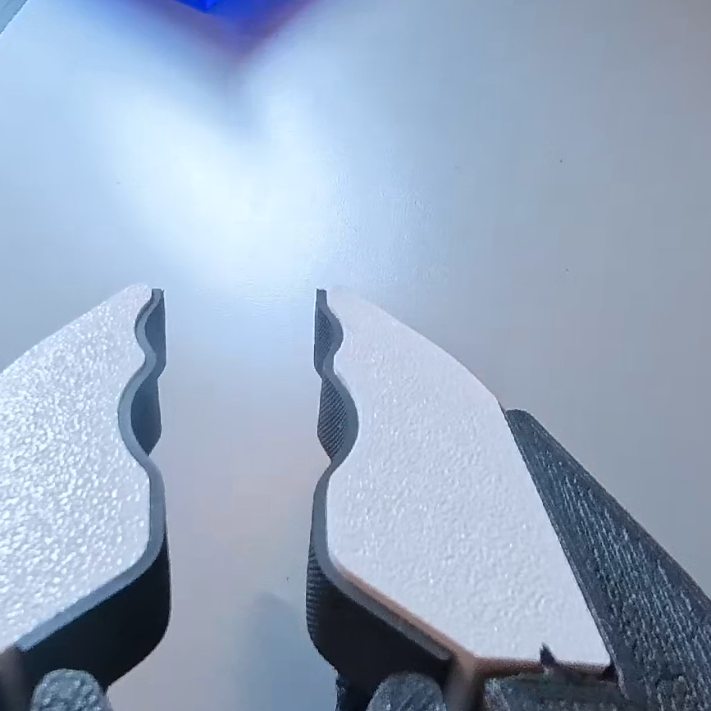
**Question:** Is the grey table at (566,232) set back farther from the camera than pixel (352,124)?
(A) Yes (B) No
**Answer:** B

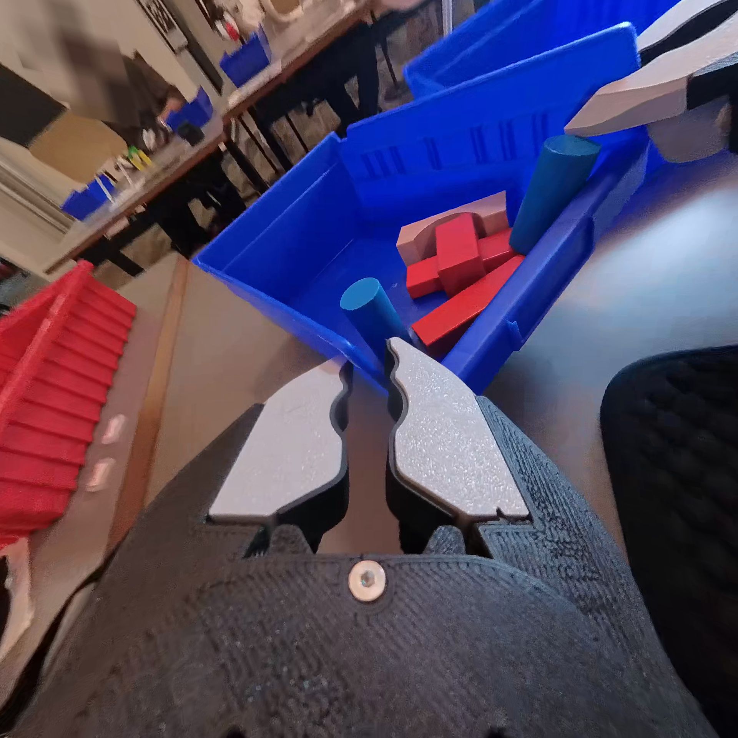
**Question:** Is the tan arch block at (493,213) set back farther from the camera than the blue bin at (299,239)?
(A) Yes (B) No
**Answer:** B

